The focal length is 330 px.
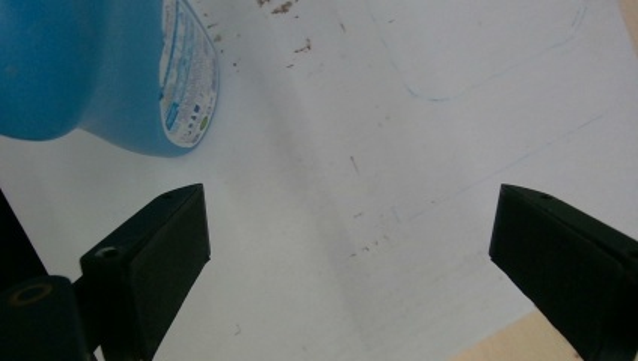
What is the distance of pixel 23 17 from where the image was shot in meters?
0.08

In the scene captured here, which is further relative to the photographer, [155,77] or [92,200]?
[92,200]

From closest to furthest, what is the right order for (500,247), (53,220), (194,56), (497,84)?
(500,247) → (194,56) → (53,220) → (497,84)

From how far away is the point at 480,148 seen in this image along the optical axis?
0.27m

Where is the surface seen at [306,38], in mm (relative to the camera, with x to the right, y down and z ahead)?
(-9, -109, 251)

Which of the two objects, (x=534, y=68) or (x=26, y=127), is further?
(x=534, y=68)

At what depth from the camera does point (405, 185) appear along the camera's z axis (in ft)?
0.86

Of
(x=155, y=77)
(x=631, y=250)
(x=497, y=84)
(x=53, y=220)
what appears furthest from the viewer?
(x=497, y=84)

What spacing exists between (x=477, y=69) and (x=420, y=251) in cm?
15.6

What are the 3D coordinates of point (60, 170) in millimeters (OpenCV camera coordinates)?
(-187, -7, 236)

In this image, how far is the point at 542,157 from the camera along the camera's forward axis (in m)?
0.27

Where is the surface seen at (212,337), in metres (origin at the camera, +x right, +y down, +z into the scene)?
(-0.081, 0.121, 0.250)

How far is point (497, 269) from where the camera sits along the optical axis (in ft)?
0.89

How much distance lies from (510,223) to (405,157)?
174mm

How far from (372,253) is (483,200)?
0.10m

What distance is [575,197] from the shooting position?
0.908 feet

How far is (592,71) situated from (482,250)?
7.06 inches

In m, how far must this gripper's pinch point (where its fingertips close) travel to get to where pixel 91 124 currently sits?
0.10

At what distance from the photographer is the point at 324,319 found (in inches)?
10.15

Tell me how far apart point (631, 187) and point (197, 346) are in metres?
0.38

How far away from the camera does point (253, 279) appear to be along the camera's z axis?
0.25 m

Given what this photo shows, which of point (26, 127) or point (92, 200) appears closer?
point (26, 127)

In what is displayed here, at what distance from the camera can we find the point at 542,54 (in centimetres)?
27.1

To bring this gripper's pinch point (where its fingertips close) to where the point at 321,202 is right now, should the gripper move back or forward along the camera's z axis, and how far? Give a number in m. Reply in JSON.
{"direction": "forward", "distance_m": 0.143}

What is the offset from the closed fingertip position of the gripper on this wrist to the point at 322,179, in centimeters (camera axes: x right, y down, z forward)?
(-0.5, -0.7, 14.3)

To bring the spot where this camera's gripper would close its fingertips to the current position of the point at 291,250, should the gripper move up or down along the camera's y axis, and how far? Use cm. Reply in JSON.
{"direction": "down", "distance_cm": 4.8}

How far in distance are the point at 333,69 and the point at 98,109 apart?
175 mm
